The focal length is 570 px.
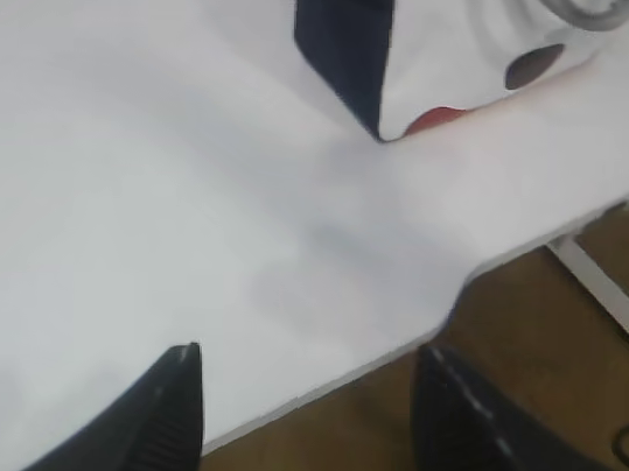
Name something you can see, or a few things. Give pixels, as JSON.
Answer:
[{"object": "dark cable", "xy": [617, 444]}, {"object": "white table leg", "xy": [608, 301]}]

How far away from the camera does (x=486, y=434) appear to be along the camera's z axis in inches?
3.25

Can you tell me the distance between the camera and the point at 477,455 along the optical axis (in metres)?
0.083

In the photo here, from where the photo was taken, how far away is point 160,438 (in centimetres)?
9.0

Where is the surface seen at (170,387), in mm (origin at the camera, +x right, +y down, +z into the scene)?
(-24, 26, 97)

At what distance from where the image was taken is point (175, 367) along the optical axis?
10.4 cm

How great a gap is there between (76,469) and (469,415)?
0.184ft

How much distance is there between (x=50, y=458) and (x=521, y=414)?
0.068 m

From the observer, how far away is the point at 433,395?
104mm

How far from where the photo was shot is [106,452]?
0.256 ft

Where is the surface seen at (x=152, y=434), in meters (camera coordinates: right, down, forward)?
(-0.024, 0.030, 0.086)

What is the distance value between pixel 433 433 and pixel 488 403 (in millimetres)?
18

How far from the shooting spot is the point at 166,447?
9.3cm

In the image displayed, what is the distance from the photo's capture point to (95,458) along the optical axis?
3.00 inches
